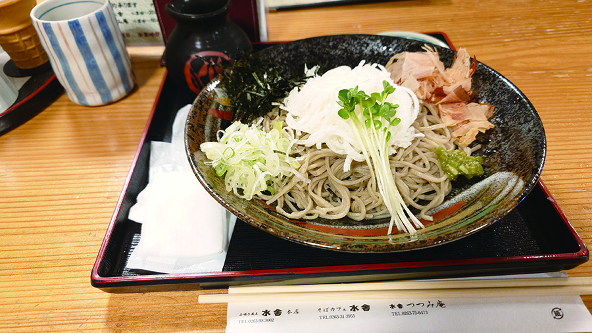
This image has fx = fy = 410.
Quick one: depth of the black lacquer tray, in inches? Round it. Just the number. 11
Where along the depth axis is the ceramic bowl, counting from the camera, in inches? Round it. Just the number. 11
For this image, is the camera closer to the folded tissue or not, when compared with point (x=235, y=92)? Reply YES or NO. YES.
How far are the shredded white radish located at (x=325, y=108) and the ceramic bowl located at (x=459, y=206) from each other, in inches? Round it. Just the number. 5
Please report the distance between the lens and the shredded white radish. Answer in inches. Round it. Just the number. 12
How far does point (x=97, y=114) lie from the point of view of this shot, in inches? Round it. Just the number. 17
Please report the distance between the lens and point (x=3, y=2). Answer in inches. Round it. Just the number. 15
Is point (x=464, y=172) nearer than 6.6 inches to the camera or not? Reply YES or NO. NO.
